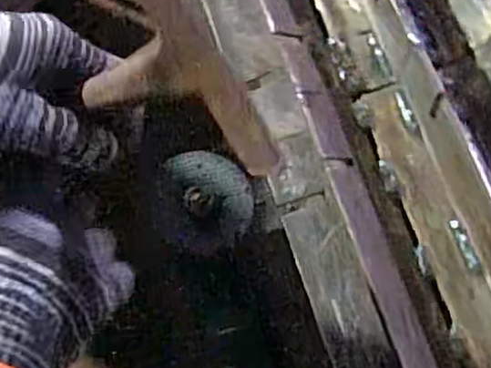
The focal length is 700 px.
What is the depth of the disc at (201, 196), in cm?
68.6
